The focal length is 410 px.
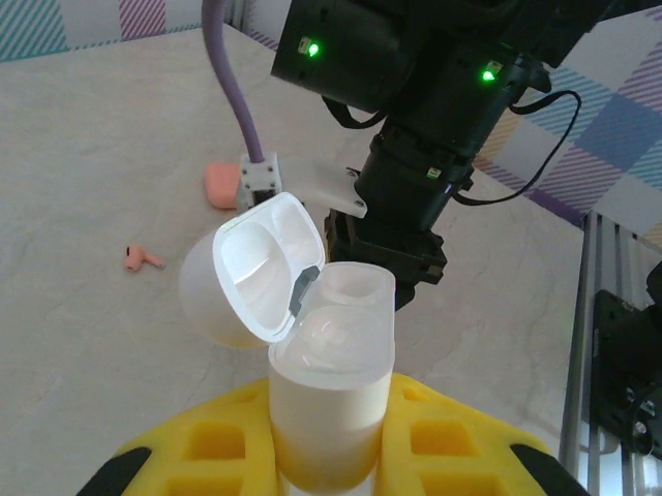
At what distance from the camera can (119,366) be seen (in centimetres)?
27.8

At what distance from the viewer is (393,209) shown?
239 millimetres

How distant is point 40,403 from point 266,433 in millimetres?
259

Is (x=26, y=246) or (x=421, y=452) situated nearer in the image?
(x=421, y=452)

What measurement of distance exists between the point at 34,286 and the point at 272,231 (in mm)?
298

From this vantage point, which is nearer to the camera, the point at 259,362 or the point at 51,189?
the point at 259,362

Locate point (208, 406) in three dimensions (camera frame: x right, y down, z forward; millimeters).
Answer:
(-21, 28, 71)

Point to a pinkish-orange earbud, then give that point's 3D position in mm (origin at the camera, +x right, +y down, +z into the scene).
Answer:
(141, 257), at (-152, 7, 334)

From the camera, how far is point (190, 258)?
0.064 metres

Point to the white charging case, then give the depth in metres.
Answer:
[331,357], 0.067 metres

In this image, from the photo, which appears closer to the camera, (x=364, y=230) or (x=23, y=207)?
(x=364, y=230)

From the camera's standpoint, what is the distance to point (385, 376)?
6.3 centimetres

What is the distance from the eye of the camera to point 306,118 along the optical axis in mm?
589

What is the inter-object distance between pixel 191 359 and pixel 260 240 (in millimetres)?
248

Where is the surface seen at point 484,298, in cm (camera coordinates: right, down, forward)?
(17.2, 5.3, 43.7)

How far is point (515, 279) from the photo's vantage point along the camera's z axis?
0.477 metres

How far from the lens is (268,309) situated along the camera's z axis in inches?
2.75

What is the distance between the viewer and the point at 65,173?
0.383 metres
